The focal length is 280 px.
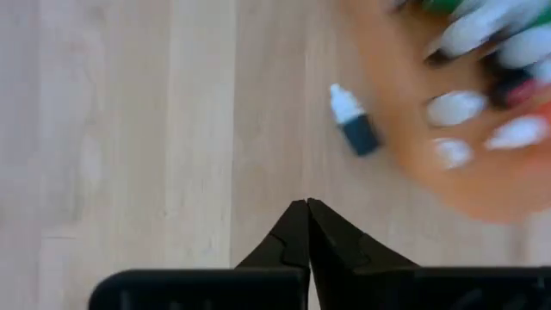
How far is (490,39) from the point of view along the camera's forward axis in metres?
0.17

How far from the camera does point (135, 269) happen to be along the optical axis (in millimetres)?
199

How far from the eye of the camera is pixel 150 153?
0.20 m

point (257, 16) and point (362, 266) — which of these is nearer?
point (362, 266)

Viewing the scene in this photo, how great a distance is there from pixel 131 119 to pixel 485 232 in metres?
0.26

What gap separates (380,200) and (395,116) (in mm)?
57

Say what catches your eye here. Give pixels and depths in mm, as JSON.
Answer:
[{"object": "white cap", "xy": [345, 105], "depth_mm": 187}]

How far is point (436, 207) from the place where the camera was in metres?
0.18

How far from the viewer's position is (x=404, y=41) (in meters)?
0.18

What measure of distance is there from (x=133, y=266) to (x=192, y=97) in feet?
0.42

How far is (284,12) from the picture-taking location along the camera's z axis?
0.19m

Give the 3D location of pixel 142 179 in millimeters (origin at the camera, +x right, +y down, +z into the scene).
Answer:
(-96, 15, 197)

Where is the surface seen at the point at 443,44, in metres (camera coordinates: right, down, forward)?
(0.107, -0.074, 0.179)

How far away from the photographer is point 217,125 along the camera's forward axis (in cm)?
19.3

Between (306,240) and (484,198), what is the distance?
17.1cm

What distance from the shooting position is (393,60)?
0.18m

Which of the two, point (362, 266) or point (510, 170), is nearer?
point (362, 266)
